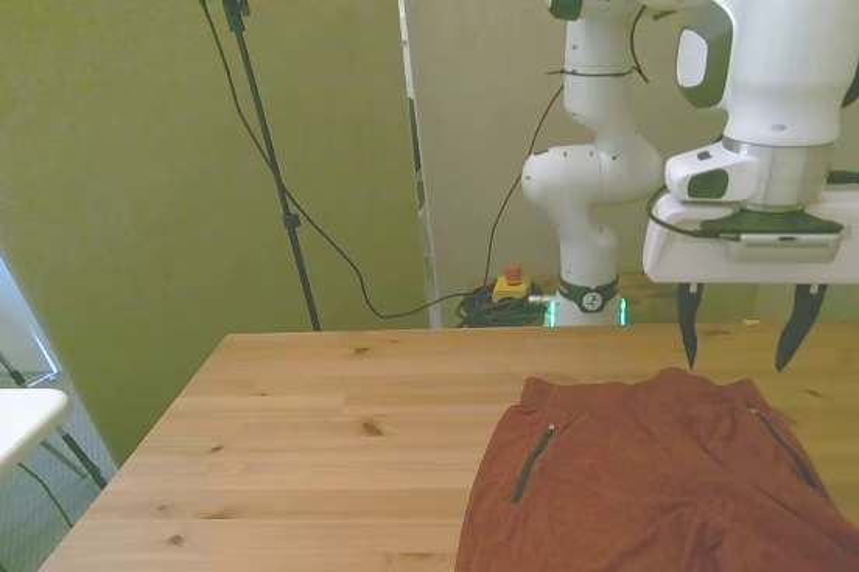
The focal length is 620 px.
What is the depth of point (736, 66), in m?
0.477
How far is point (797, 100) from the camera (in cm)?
45.6
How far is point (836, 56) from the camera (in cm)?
43.9
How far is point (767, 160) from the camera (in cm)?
48.0
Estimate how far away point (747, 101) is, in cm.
47.7
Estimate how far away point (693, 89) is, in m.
0.532
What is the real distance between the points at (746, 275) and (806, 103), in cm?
14.9
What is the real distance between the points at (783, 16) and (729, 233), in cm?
16.6
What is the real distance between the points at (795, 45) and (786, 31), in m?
0.012
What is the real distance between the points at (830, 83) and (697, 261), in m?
0.164
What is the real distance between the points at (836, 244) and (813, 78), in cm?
14.7
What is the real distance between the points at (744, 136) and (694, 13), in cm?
13.4
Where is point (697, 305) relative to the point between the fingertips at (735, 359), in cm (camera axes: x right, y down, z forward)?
-5.0, -5.0, -3.7
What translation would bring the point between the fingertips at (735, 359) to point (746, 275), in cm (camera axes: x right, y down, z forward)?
-1.5, -7.4, -6.4
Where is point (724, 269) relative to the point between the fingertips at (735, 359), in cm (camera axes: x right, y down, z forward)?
-3.5, -7.9, -6.6
